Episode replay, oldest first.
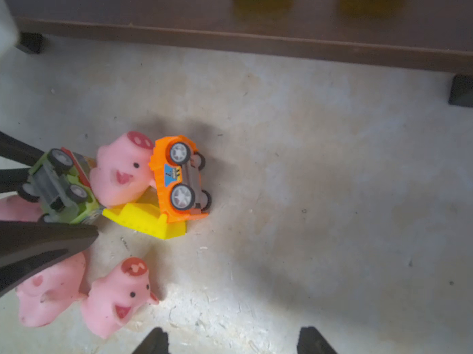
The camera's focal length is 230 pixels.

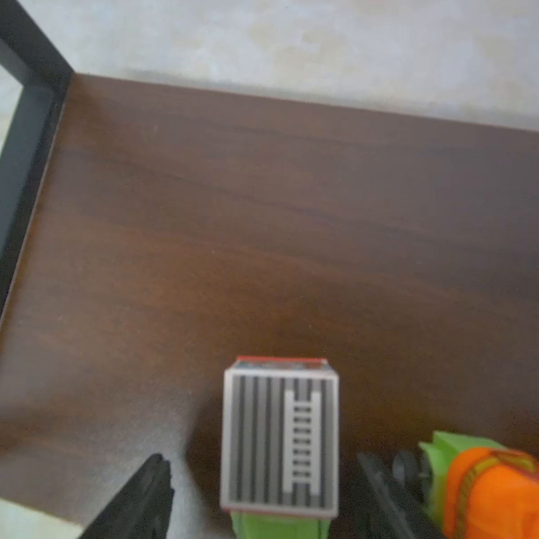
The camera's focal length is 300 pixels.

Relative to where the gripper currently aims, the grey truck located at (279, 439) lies 0 cm to the left and 3 cm up.
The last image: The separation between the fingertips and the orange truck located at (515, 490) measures 6 cm.
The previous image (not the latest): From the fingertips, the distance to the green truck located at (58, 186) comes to 12 cm.
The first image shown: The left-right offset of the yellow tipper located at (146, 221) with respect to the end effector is 5 cm to the left.
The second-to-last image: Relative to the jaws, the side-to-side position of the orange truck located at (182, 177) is 3 cm to the left.
